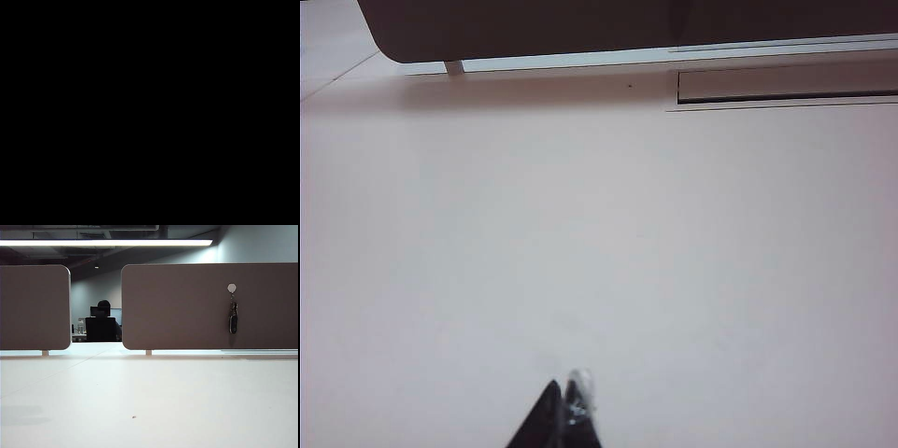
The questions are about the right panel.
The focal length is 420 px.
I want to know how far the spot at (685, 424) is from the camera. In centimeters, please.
20.0 centimetres
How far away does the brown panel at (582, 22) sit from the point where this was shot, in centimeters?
54.5 centimetres
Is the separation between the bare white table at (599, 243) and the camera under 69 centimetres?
yes
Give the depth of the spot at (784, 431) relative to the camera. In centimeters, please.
19.3 centimetres
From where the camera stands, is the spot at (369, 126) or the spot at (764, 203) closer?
the spot at (764, 203)
